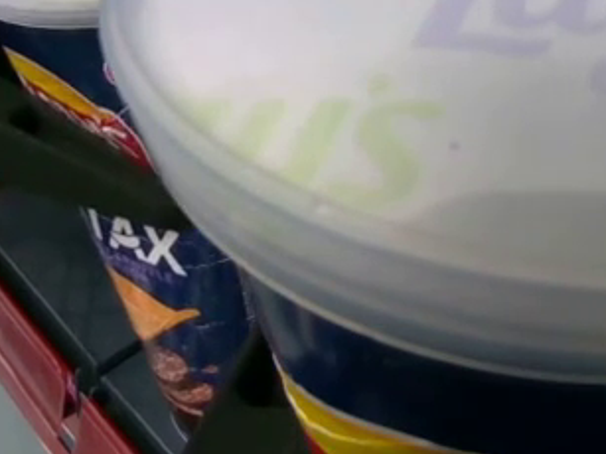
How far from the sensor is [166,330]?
0.679 feet

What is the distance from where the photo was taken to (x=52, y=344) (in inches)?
13.71

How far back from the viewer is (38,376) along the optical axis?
1.125 ft

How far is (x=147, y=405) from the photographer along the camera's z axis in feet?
1.004

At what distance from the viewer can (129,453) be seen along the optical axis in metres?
0.291

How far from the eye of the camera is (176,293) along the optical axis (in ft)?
0.631

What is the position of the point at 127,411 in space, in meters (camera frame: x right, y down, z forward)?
(-0.076, 0.083, 0.306)

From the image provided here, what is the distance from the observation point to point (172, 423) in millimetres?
293

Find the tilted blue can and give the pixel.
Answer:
(573,139)

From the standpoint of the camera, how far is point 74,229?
1.303 ft
